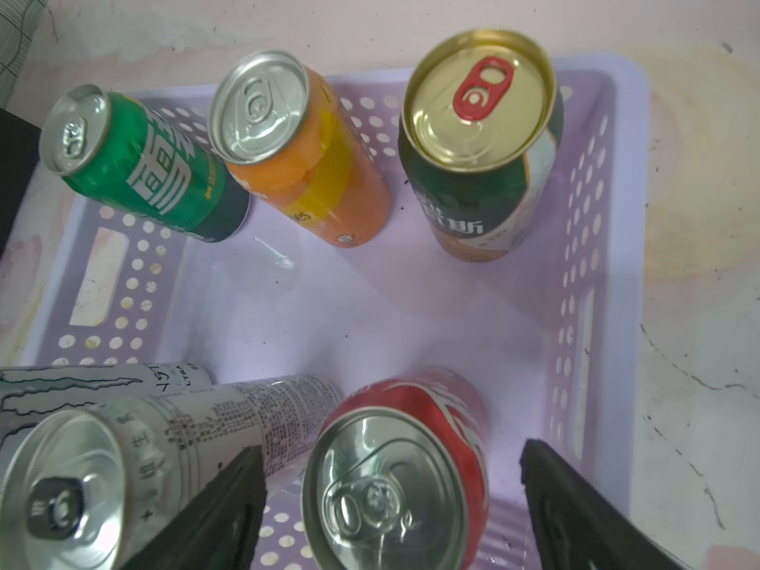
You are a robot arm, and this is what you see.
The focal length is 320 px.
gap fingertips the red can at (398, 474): 5 millimeters.
